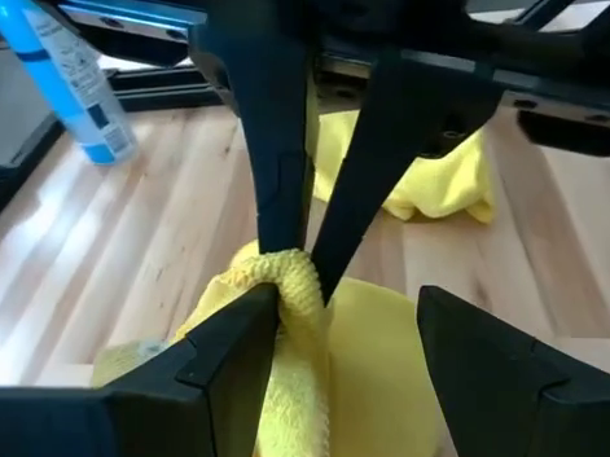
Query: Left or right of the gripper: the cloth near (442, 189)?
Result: right
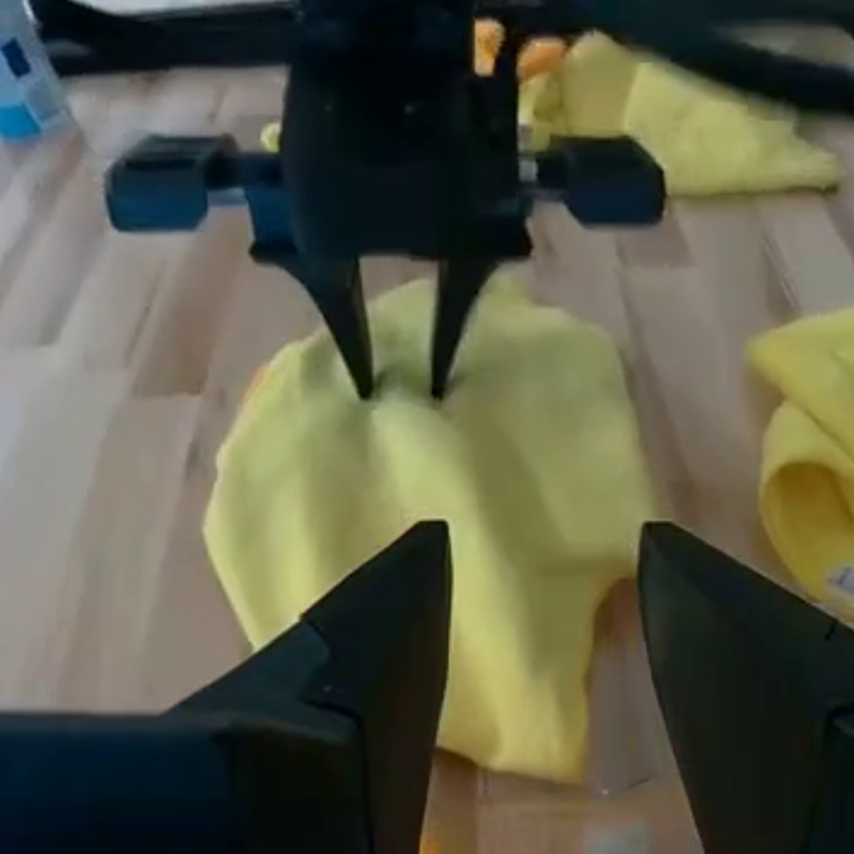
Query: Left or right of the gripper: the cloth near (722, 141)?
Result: right
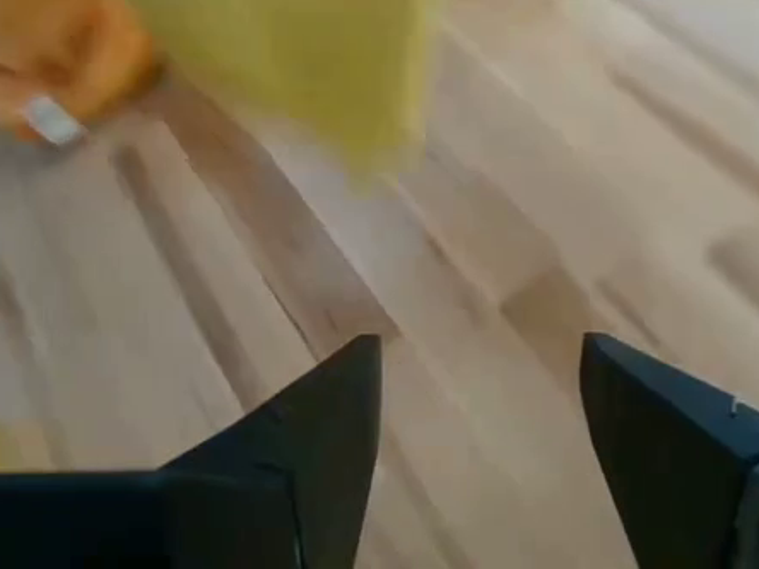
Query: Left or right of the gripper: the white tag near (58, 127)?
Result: left
